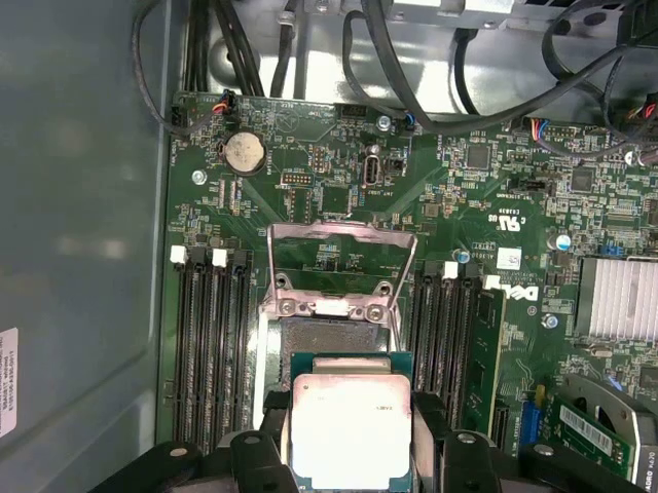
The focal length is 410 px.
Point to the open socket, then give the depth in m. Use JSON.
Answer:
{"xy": [327, 334], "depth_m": 0.220}

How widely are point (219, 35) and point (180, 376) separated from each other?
19.0 cm

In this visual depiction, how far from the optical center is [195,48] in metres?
0.225

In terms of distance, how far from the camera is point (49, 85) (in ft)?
0.392

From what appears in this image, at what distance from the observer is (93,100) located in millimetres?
144

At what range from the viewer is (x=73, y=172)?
0.135 metres

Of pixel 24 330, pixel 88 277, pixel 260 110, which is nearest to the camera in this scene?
pixel 24 330

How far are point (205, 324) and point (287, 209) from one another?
0.076 m

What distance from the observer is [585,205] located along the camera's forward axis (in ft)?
0.726

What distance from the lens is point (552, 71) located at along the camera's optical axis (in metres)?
0.207

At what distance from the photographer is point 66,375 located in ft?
0.466

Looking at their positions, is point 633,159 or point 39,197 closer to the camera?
point 39,197

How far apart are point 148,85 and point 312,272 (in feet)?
0.395

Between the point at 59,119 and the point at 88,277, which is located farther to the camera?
the point at 88,277

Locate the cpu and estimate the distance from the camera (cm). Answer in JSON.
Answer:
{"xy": [351, 425], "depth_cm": 14.2}

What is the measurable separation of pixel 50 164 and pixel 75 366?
73 millimetres

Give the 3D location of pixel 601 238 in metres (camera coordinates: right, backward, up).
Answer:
(0.151, -0.223, 0.007)

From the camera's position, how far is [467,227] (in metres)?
0.221

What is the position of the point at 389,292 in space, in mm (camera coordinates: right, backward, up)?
(33, -221, -22)
